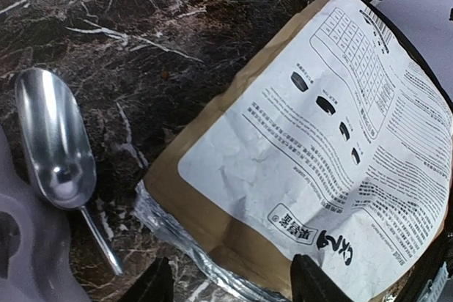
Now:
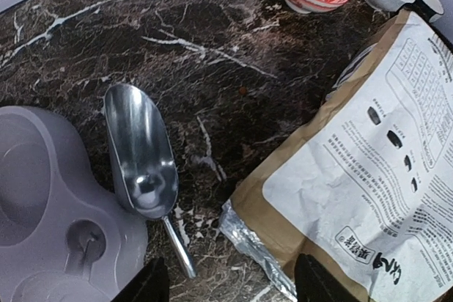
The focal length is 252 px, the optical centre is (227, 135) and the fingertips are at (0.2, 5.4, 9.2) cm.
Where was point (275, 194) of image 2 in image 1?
[193, 172]
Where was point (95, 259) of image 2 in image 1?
[12, 255]
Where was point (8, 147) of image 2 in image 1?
out of view
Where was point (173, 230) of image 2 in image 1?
[92, 221]
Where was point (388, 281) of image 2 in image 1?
[338, 261]
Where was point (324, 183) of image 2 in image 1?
[249, 158]
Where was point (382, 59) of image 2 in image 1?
[305, 24]
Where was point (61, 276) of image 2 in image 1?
out of view
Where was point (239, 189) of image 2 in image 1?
[152, 168]
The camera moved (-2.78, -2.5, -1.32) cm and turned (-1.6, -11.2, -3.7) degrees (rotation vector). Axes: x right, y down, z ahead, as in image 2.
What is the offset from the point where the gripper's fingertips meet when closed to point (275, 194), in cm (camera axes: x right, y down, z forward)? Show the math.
Match in image 1: (193, 172)
Lens distortion: small
Corrected for the turn = (193, 172) rotated by (1.6, 11.2, 3.7) degrees = (240, 164)
Disparity in x = 240 - 275 = -35 px
Pixels from centre = 240 - 227 = 13 px
Depth = (focal length * move right - pixels from centre * move ahead) / disparity = (252 * (-2.78) - 13 * (-1.32)) / (-35) = (-700.56 - (-17.16)) / (-35) = -683.4 / (-35) = 19.5 cm
Right of the camera ≈ 3.9 cm
Down from the camera ≈ 4.7 cm
From the fingertips = (right, down, depth) - fingertips = (3.9, 4.7, 19.5) - (0.2, 5.4, 9.2) = (3.7, -0.7, 10.3) cm
Between the fingers? no
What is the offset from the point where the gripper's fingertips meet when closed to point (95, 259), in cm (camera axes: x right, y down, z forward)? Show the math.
Match in image 1: (12, 255)
Lens distortion: too large to triangulate
Depth by eye ≈ 15.9 cm
Right of the camera ≈ -10.1 cm
Down from the camera ≈ 9.5 cm
From the fingertips = (right, down, depth) - fingertips = (-10.1, 9.5, 15.9) - (0.2, 5.4, 9.2) = (-10.3, 4.1, 6.7) cm
Between the fingers? no
